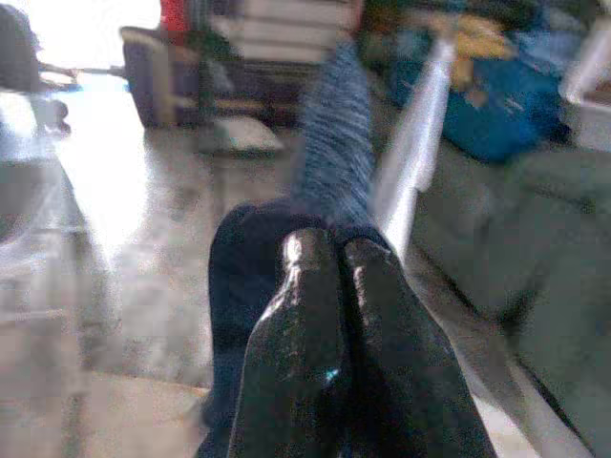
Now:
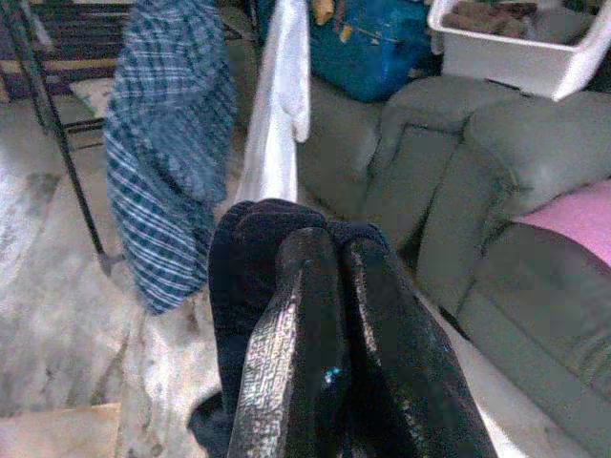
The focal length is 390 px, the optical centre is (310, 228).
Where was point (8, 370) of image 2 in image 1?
[137, 339]
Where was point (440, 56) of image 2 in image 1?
[573, 128]
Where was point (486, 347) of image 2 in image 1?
[594, 440]
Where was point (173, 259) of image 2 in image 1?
hidden
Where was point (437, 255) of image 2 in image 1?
[545, 325]
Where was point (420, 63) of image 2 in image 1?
[551, 133]
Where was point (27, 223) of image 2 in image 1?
[170, 225]
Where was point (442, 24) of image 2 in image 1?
[580, 99]
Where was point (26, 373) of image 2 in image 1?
[150, 345]
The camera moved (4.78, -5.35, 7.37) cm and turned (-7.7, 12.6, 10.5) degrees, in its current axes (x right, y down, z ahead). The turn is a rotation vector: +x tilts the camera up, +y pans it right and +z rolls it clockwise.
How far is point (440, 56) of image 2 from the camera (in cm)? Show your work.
Match in image 1: (573, 128)
Lens distortion: small
Without the rotation = (573, 128) rotated by (7.7, -12.6, -10.5) degrees = (448, 47)
Parallax in y = 47 - 56 = -9 px, too small to triangulate
Depth by eye ~ 102.7 cm
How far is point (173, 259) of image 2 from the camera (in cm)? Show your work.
Match in image 1: hidden, so can't triangulate
Depth by eye ~ 59.9 cm
